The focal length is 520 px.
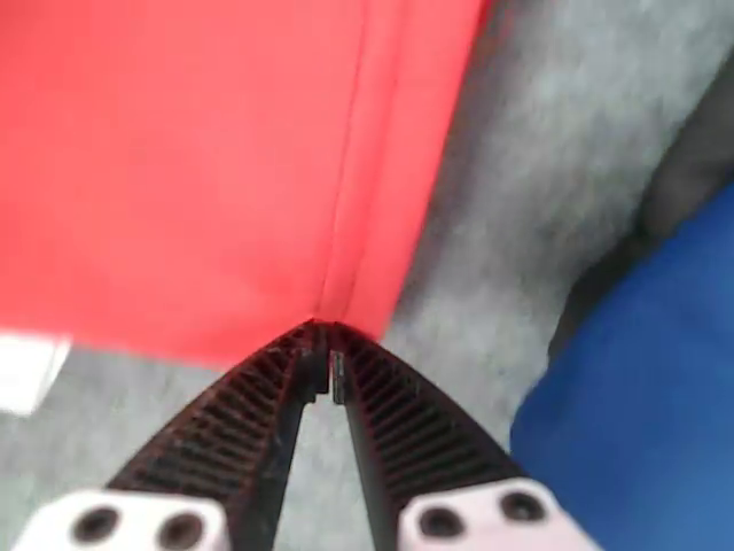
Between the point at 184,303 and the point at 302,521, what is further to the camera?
the point at 302,521

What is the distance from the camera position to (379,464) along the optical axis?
0.289 ft

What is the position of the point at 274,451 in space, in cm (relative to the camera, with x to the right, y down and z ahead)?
(-1.6, 3.3, 9.6)

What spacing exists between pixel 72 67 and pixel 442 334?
109mm

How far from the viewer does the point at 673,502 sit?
0.085 meters

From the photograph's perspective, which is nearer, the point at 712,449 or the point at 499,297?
the point at 712,449

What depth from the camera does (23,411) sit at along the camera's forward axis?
0.556 feet

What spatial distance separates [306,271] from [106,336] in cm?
6.4

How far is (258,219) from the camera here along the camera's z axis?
0.412 feet

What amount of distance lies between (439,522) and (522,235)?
0.075 meters

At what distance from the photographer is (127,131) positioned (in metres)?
0.117

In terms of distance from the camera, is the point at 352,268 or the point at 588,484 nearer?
the point at 588,484

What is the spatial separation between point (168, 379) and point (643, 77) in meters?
0.147

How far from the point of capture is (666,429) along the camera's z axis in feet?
0.285

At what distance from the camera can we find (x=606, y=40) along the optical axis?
0.106 m

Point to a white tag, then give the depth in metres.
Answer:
(29, 373), 0.161 metres

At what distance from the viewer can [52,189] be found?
126mm

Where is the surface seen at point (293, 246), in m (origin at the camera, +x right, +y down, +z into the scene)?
(-0.017, -0.006, 0.129)
